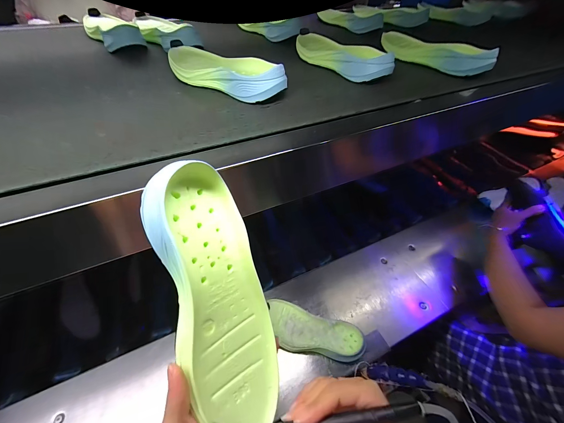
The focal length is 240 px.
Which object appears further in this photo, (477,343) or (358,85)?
(477,343)

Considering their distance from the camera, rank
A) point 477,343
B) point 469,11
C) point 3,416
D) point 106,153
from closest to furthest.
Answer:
point 106,153 < point 3,416 < point 477,343 < point 469,11

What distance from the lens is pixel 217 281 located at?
245 mm

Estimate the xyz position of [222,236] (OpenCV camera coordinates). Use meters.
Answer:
(-0.063, 0.026, 0.258)

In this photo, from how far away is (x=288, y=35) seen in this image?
24.63 inches

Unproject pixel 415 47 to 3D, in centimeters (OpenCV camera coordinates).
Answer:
(31.8, -38.9, 57.6)

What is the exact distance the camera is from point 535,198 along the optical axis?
574 mm

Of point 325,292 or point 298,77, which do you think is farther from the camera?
point 325,292

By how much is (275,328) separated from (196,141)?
423mm

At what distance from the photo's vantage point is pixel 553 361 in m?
0.505

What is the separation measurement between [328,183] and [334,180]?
0.019m

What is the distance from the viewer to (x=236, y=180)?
720 mm

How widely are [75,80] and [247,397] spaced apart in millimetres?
584

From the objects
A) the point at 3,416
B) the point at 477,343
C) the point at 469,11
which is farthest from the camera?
the point at 469,11

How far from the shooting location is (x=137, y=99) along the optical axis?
1.319ft

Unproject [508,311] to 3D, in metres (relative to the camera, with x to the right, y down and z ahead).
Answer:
(0.470, 0.207, 0.502)

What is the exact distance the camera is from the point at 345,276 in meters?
0.651

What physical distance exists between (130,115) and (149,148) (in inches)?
4.23

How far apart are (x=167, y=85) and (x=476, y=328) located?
0.952m

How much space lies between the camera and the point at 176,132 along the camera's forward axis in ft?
1.080

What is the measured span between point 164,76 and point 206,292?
1.449ft

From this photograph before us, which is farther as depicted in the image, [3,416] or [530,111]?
[530,111]

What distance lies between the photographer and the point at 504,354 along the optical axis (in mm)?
598
